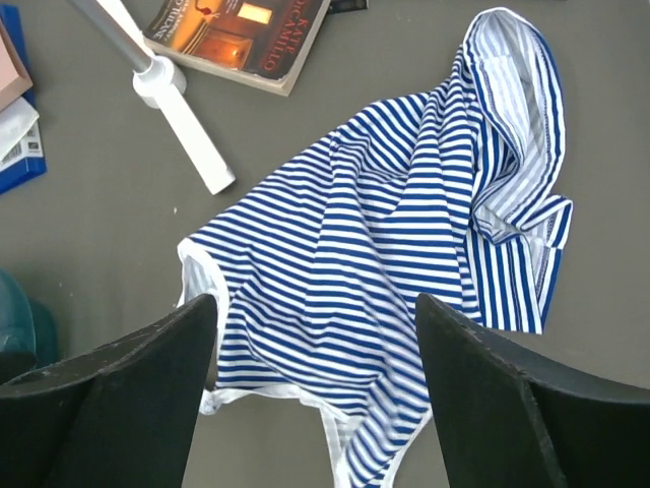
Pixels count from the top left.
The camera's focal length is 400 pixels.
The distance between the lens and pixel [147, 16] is 541 mm.
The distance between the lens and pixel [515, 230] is 354 mm.
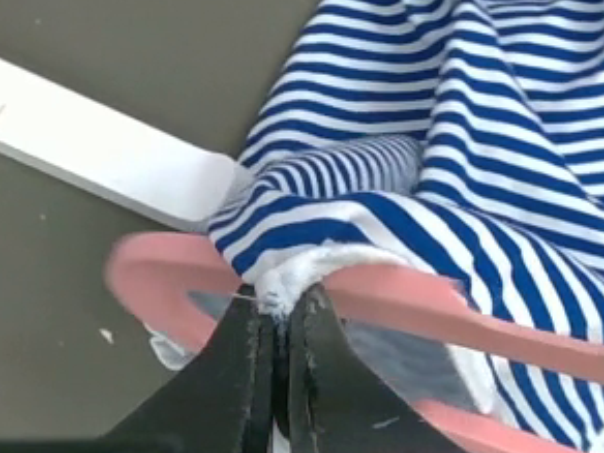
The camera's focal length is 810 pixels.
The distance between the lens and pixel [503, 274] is 176 mm.
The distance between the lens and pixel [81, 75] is 322 mm.
